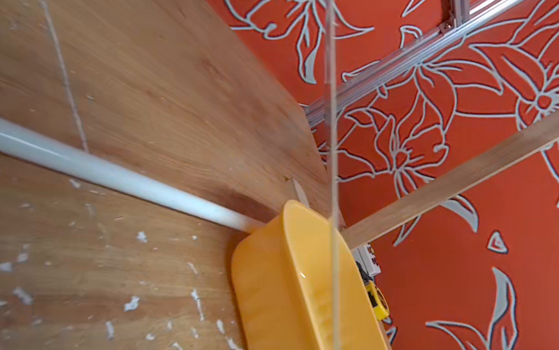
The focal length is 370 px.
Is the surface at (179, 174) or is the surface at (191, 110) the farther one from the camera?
The surface at (191, 110) is deeper.
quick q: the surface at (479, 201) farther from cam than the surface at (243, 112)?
Yes.
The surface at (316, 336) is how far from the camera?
About 23.5 cm from the camera.
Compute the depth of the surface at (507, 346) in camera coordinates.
Roughly 58.5 cm from the viewpoint.
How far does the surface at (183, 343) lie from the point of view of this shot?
Maybe 22.8 cm.
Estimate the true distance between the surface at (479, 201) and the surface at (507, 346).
Around 26.2 cm.
